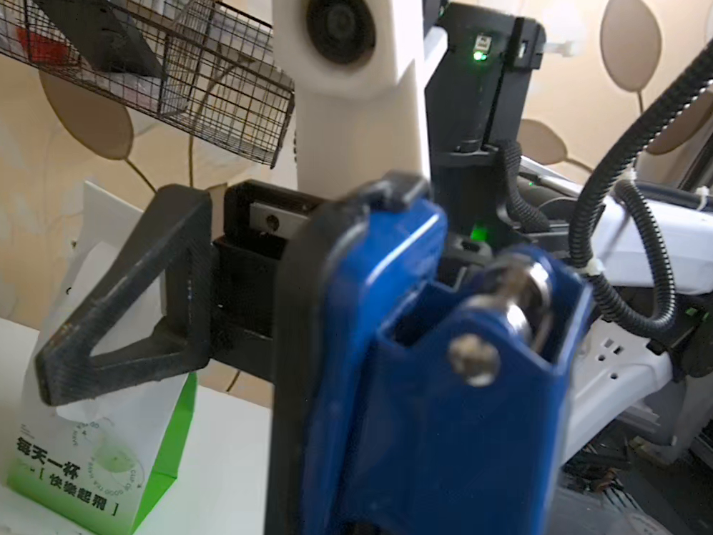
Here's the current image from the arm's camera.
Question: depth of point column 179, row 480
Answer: About 47.5 centimetres from the camera.

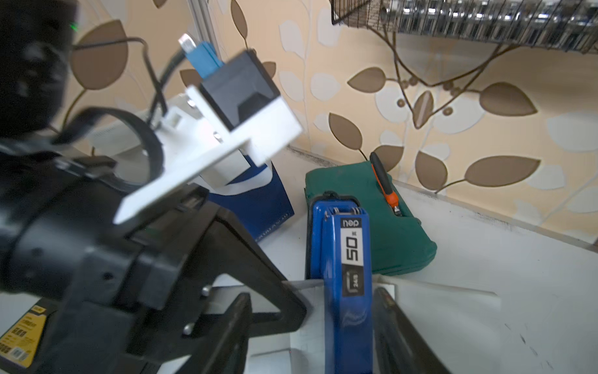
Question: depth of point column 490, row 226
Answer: About 42.9 centimetres from the camera.

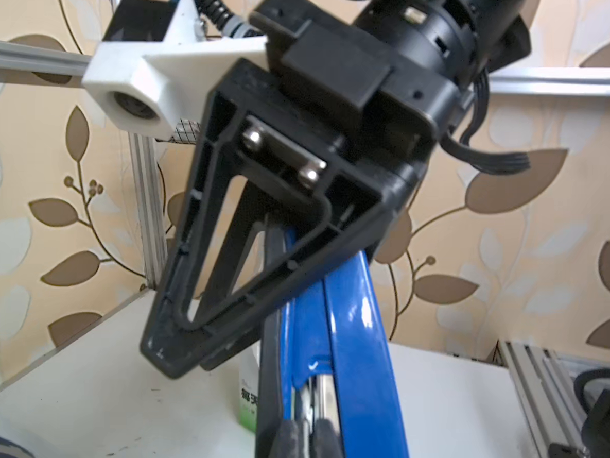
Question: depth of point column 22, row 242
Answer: About 51.9 centimetres from the camera.

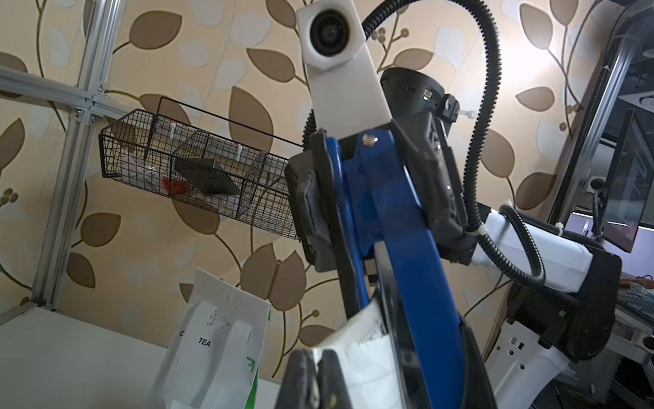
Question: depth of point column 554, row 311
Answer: About 40.4 centimetres from the camera.

